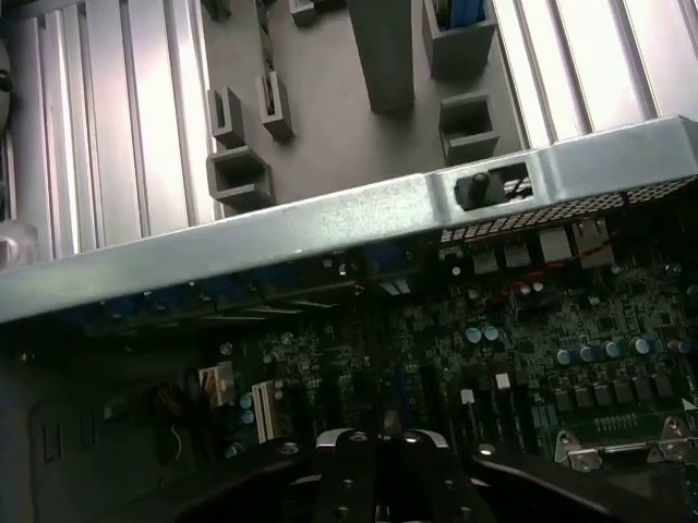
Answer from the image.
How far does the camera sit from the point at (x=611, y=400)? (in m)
Approximately 0.232 metres.
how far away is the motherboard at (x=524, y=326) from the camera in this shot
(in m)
About 0.250 metres from the camera.
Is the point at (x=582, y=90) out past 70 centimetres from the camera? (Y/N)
N
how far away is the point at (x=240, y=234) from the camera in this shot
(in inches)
About 5.0 inches.
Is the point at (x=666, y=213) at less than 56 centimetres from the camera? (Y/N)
Y
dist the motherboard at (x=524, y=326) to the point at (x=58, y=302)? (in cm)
Best guess: 22.8 centimetres.
